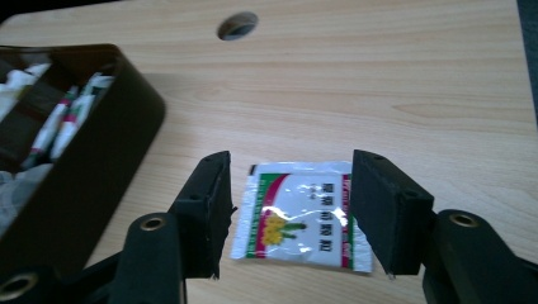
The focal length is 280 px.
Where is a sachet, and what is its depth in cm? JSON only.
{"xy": [298, 214], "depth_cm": 17.4}
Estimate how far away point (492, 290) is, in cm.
4.7
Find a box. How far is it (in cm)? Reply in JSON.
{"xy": [70, 184], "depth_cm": 18.7}
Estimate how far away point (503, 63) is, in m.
0.19
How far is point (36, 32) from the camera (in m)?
0.47
